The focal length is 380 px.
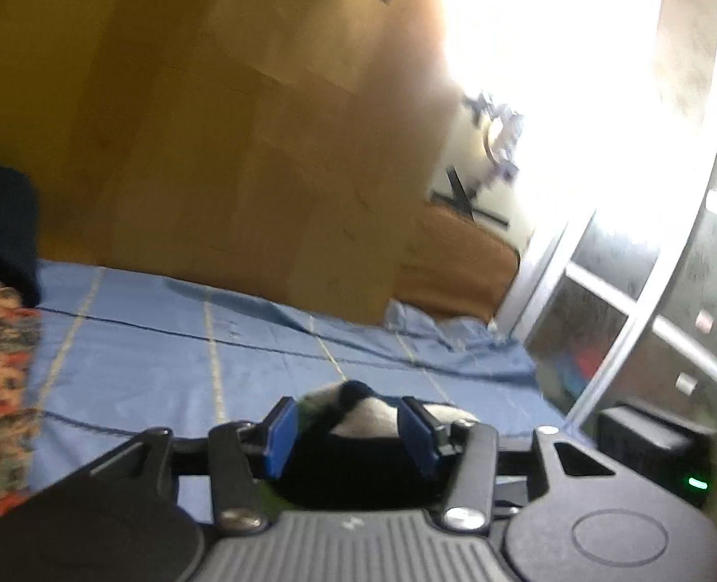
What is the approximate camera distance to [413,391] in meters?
0.475

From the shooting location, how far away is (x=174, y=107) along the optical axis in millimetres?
395

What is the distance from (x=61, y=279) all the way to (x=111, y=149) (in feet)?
0.569

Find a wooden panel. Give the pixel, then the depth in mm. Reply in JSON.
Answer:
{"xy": [190, 146], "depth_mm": 424}

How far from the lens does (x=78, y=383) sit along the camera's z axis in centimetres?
22.2

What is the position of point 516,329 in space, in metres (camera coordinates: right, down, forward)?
(0.361, 0.084, 0.804)

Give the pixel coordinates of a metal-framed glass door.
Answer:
[622,324]

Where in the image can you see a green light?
(697, 483)

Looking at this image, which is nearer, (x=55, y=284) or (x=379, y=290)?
(x=55, y=284)

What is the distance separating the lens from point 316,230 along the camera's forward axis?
550 mm

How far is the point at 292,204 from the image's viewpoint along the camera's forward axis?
518mm

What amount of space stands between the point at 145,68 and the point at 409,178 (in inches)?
16.76

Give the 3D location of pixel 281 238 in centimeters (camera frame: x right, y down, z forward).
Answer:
(-11.1, -7.6, 53.2)

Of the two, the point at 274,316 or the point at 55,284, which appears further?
the point at 274,316

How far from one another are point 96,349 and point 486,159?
0.660m

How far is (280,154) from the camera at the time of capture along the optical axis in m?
0.483

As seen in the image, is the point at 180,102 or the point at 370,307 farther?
the point at 370,307

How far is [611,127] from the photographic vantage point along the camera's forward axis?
65.9 centimetres

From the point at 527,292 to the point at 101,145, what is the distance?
2.756 feet

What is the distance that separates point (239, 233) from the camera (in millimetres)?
501
